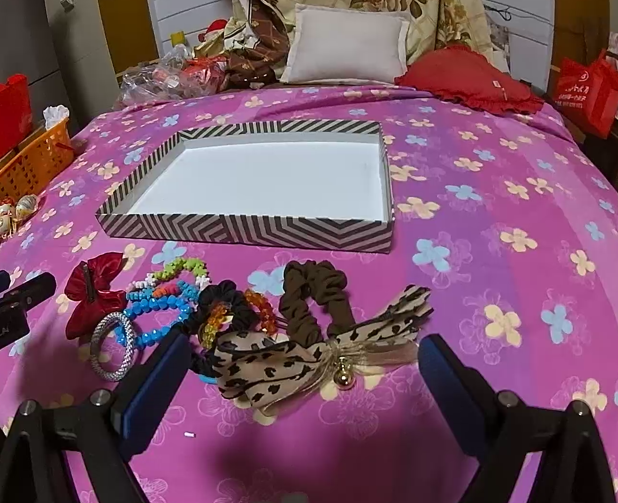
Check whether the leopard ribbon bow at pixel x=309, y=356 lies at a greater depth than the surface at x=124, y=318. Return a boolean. false
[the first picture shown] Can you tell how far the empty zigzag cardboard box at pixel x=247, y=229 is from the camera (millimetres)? Depth: 250 mm.
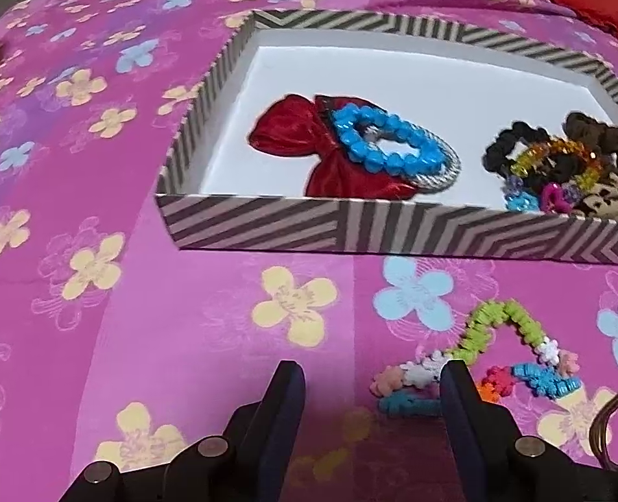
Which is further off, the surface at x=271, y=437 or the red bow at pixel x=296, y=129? Looks like the red bow at pixel x=296, y=129.
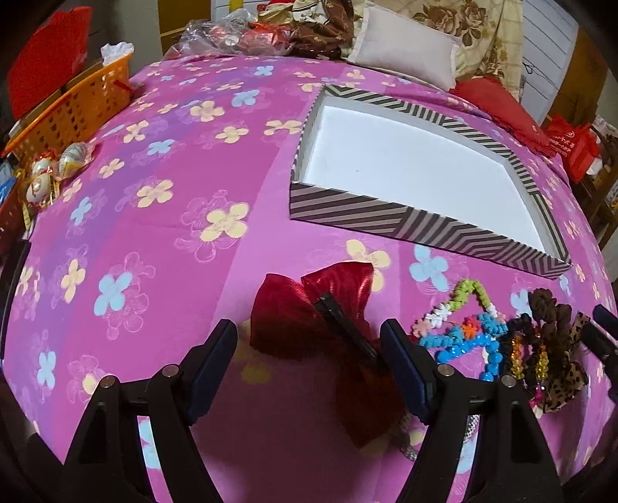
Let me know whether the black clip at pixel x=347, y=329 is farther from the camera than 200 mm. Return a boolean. false
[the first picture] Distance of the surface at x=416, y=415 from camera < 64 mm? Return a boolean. false
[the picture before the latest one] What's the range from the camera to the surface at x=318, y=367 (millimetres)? I'd say 148 mm.
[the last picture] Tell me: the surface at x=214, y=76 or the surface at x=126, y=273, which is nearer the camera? The surface at x=126, y=273 is closest.
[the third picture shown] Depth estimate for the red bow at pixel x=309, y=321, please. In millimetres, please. That's 120 mm.
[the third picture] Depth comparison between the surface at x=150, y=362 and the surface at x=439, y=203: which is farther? That's the surface at x=439, y=203.
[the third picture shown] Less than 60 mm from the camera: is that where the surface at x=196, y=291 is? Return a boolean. false
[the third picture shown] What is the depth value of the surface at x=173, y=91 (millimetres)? Depth: 318 mm.
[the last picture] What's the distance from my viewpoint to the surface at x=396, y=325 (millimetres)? 101 mm or so.
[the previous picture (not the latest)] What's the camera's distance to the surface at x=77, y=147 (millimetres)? Approximately 241 mm.
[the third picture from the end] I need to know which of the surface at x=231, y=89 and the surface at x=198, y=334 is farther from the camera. The surface at x=231, y=89 is the more distant one.
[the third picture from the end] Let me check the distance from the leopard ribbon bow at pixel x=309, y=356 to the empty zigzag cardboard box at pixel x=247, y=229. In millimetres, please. Approximately 131 mm.
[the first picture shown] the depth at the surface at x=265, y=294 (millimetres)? That's 227 mm.
